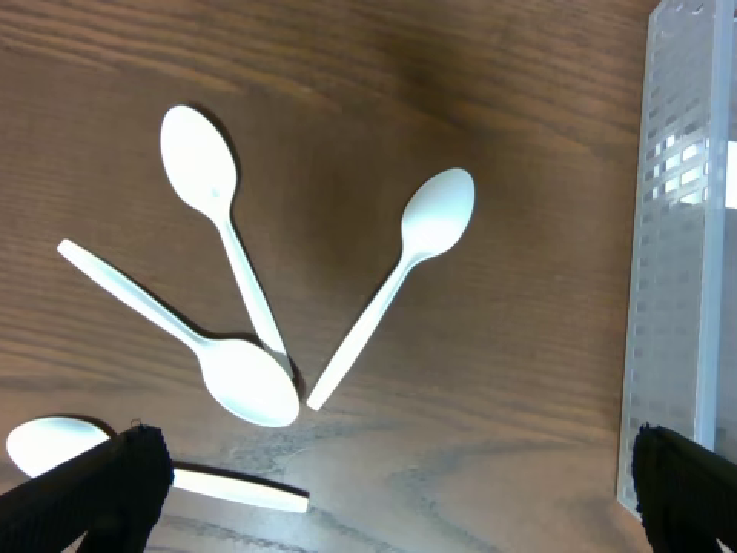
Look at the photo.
If the camera had to dodge the white handle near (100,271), which way should it dodge, left or right?
right
Which side of the white handle would you tap to send it toward the middle of the picture, right or left?
left
